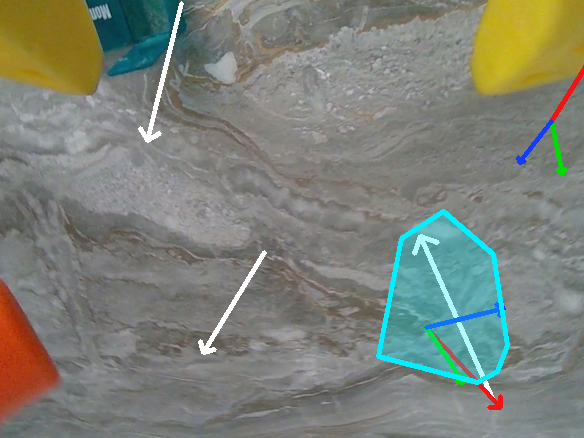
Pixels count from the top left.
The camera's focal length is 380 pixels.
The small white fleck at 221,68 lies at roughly 24.4 centimetres from the camera.
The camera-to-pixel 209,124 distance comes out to 26.3 centimetres.
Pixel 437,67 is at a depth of 22.1 centimetres.
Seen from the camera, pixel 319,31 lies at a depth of 22.4 centimetres.
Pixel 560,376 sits 30.0 centimetres from the camera.
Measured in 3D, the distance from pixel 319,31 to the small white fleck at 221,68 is 6.7 centimetres.
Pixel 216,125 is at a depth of 26.2 centimetres.
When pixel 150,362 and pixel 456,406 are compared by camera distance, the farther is pixel 150,362.
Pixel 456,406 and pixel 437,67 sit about 28.5 centimetres from each other.
